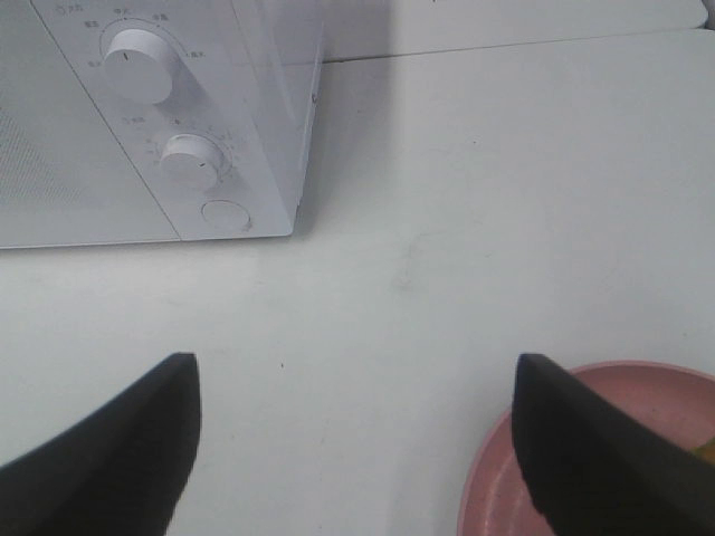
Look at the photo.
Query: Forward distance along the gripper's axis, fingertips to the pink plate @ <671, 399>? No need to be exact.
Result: 17 centimeters
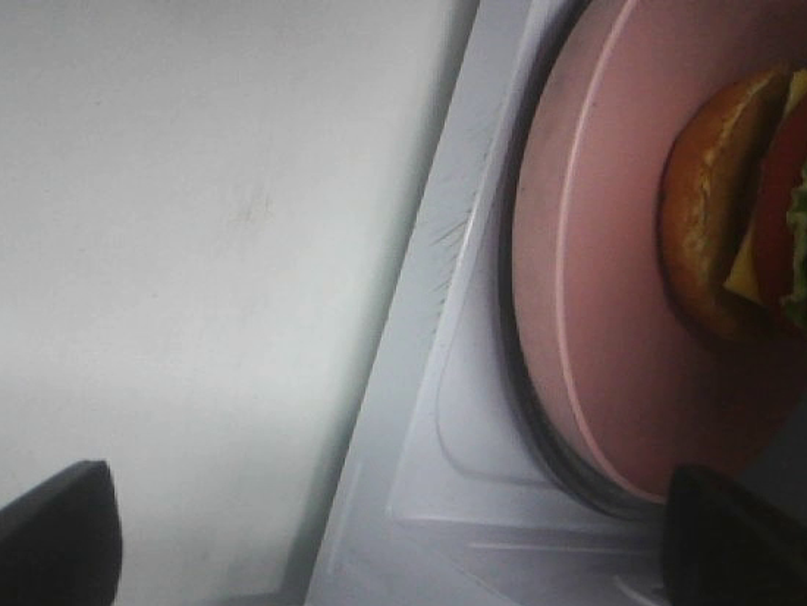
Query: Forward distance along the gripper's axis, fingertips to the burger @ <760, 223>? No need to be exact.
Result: 14 centimeters
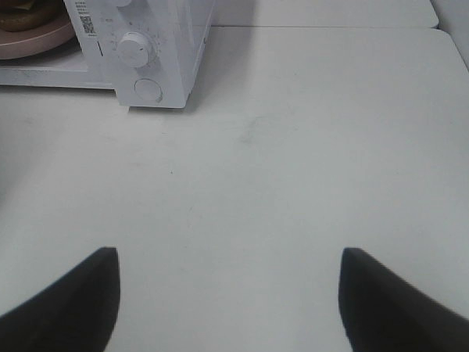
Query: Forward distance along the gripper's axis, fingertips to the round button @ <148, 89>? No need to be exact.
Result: 41 centimeters
